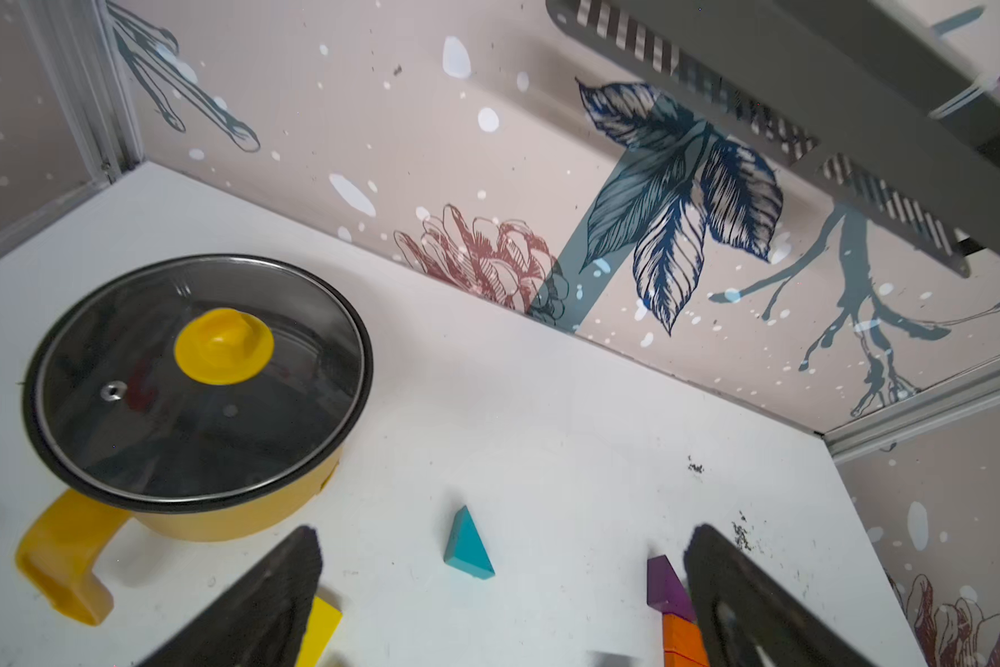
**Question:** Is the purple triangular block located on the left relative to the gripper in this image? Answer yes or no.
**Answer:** No.

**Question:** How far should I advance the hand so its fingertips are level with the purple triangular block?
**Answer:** 0.159 m.

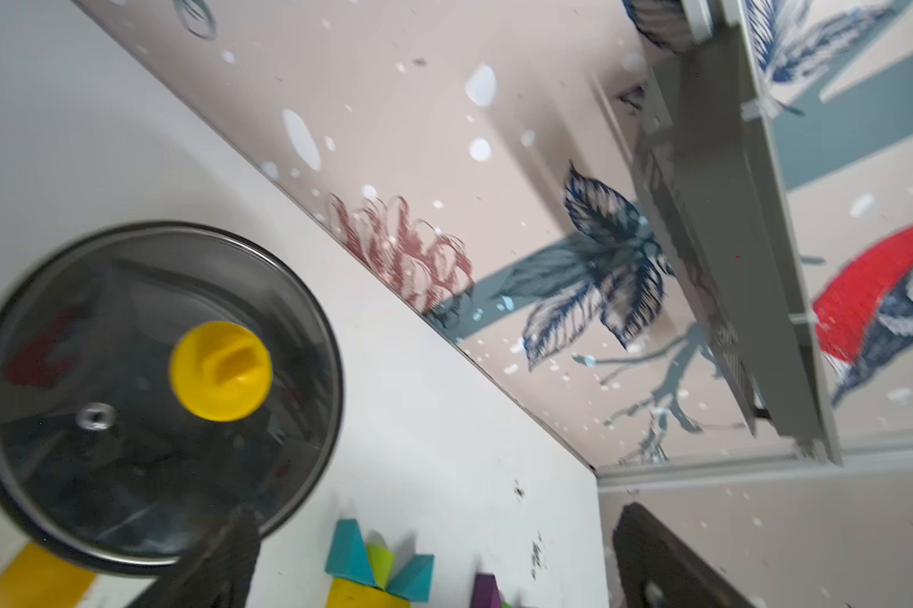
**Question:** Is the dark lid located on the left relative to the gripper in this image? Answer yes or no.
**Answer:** Yes.

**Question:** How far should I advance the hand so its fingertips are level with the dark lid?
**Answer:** 0.053 m.

